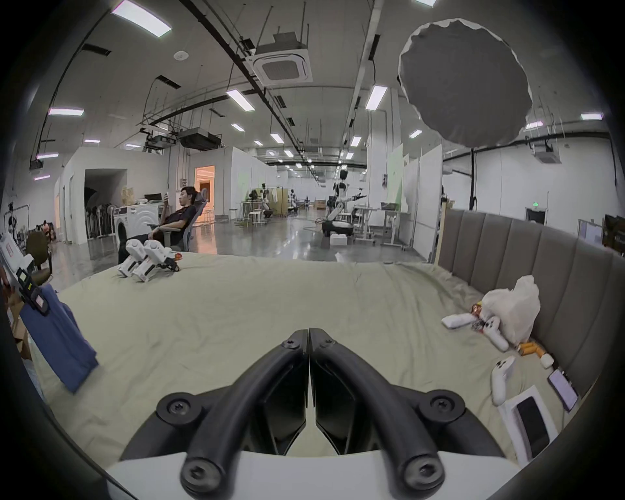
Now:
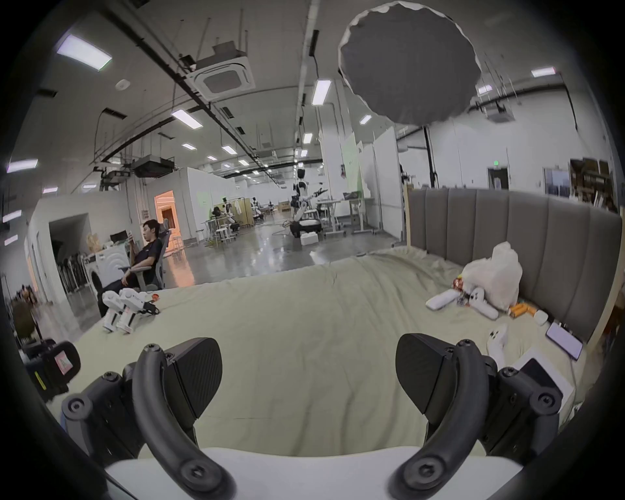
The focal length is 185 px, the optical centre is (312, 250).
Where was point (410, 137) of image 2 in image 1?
[457, 161]
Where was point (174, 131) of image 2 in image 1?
[226, 110]
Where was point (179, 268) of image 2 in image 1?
[205, 239]
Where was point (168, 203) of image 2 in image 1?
[208, 177]
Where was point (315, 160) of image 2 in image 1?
[359, 165]
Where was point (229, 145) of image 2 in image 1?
[278, 133]
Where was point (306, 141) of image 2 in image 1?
[353, 144]
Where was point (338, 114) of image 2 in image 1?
[389, 122]
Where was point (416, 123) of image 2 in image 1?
[465, 144]
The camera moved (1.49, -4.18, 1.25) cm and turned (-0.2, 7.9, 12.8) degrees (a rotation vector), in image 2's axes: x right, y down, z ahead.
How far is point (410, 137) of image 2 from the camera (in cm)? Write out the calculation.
Same point in image 1: (457, 161)
Lens distortion: too large to triangulate
Estimated depth: about 650.5 cm
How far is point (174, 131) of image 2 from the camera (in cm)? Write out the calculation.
Same point in image 1: (226, 110)
Lens distortion: too large to triangulate
Estimated depth: about 437.0 cm
